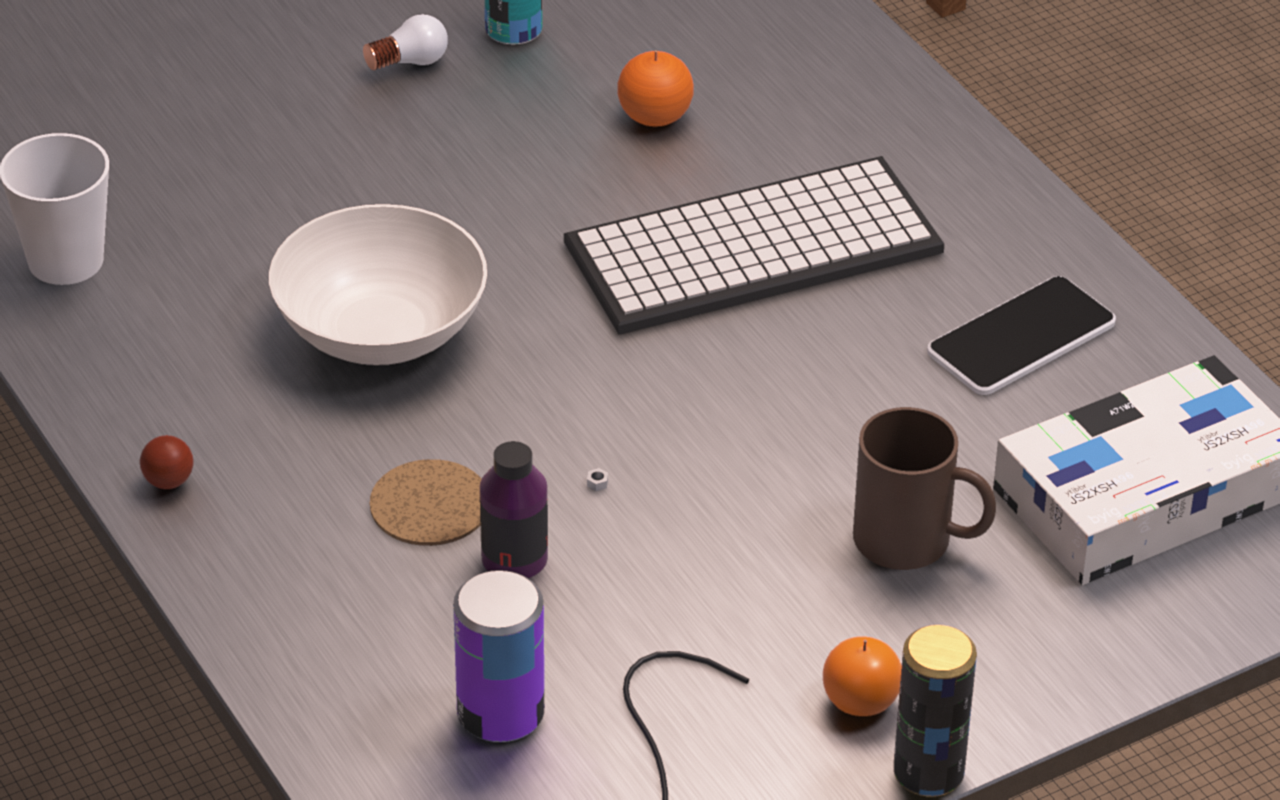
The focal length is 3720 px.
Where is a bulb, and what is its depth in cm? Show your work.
Position in the image: (409, 44)
Edges: (371, 69), (443, 27)
Size in the image = sqrt((443 - 371)^2 + (69 - 27)^2) = 83 px
True size ≈ 7.5 cm
Depth = focal length * true size / size in the image = 3720 * 7.5 / 83 = 336.1 cm
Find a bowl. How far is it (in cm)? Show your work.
Position in the image: (378, 282)
Edges: (269, 284), (484, 284)
Size in the image = 484 - 269 = 215 px
True size ≈ 17.9 cm
Depth = focal length * true size / size in the image = 3720 * 17.9 / 215 = 309.7 cm
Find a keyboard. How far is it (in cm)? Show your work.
Position in the image: (751, 244)
Edges: (589, 284), (914, 203)
Size in the image = sqrt((914 - 589)^2 + (284 - 203)^2) = 335 px
True size ≈ 30.0 cm
Depth = focal length * true size / size in the image = 3720 * 30.0 / 335 = 333.1 cm
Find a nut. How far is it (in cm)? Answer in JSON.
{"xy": [598, 483], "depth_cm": 297.4}
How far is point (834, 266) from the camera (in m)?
3.17
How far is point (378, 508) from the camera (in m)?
2.96
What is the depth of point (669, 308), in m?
3.12
